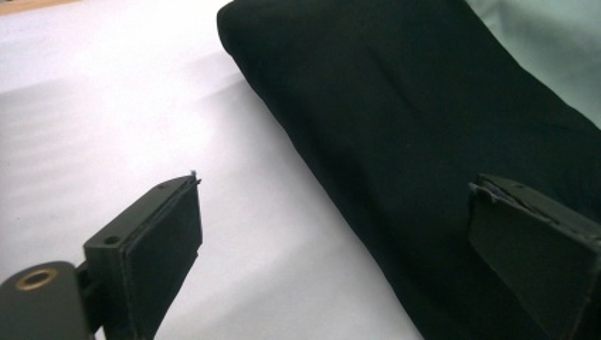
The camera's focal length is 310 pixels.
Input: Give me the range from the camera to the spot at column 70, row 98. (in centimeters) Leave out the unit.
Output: 21
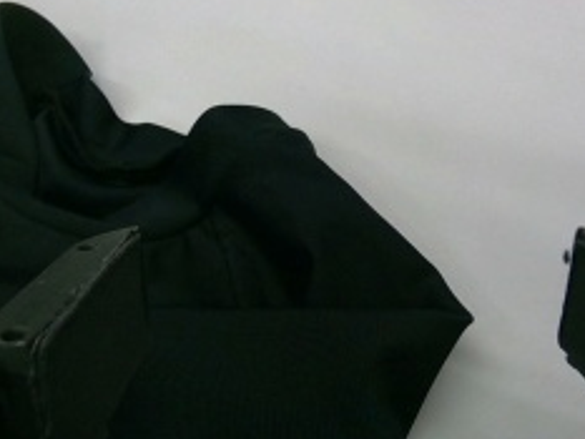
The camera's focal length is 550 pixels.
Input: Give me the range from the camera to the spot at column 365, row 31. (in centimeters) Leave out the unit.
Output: 23
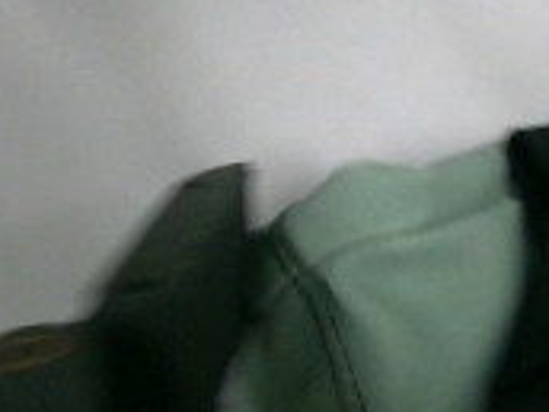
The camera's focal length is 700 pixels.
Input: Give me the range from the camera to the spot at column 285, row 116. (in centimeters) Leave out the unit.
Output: 12
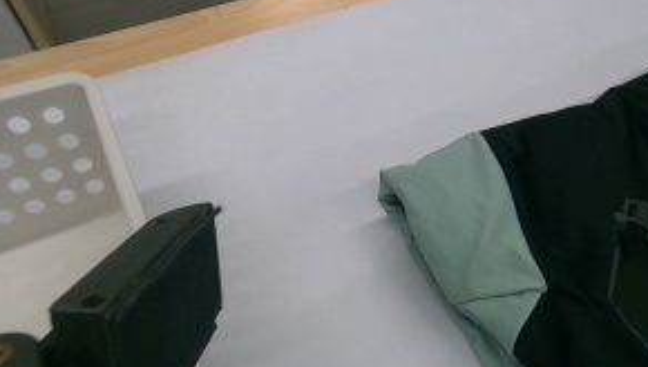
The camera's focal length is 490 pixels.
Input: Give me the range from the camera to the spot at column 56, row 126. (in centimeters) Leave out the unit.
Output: 24
